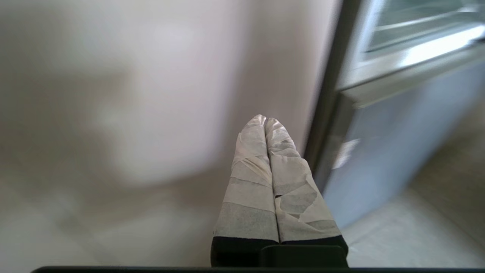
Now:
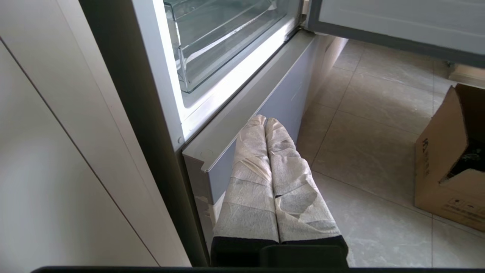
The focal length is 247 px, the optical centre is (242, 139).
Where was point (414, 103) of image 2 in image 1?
hidden
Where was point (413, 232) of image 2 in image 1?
[416, 226]
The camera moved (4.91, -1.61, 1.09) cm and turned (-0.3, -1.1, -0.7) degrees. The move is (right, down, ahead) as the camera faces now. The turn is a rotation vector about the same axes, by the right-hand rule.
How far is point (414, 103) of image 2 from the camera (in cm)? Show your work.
Match in image 1: hidden, so can't triangulate
Depth ≈ 179.2 cm
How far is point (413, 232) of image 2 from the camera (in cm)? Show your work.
Match in image 1: (416, 226)
Lens distortion: small
Without the rotation = (416, 226) rotated by (0.3, 1.1, 0.7) degrees = (422, 228)
Disparity in x = 422 − 413 = 9 px, too small to triangulate
Depth ≈ 115.5 cm
